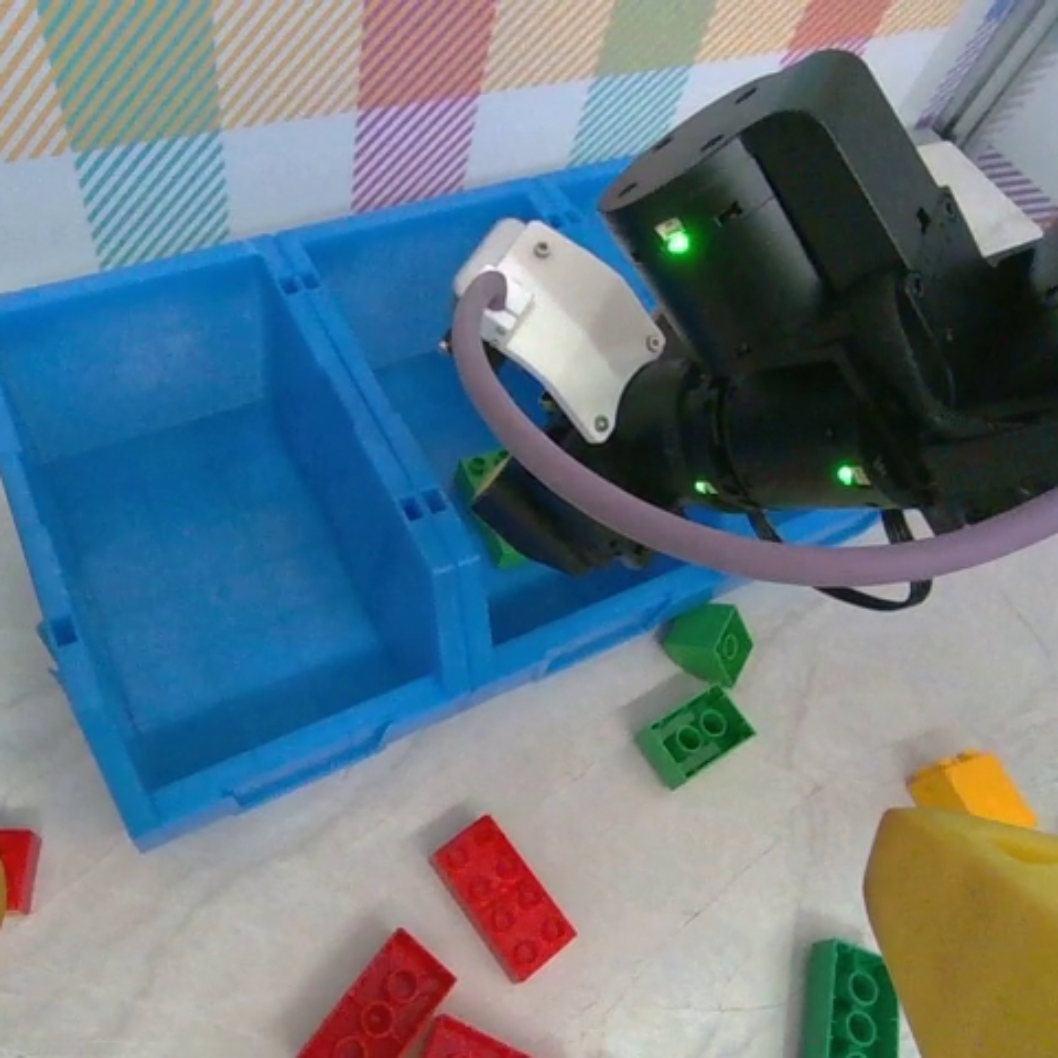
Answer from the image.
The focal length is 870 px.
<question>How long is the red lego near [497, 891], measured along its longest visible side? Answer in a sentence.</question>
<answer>It measures roughly 2.5 inches.</answer>
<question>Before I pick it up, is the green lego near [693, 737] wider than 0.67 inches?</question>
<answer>yep</answer>
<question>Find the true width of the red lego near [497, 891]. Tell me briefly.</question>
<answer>Just about 1.3 inches.</answer>
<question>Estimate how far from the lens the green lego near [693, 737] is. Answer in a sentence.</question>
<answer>It's 16.8 inches away.</answer>
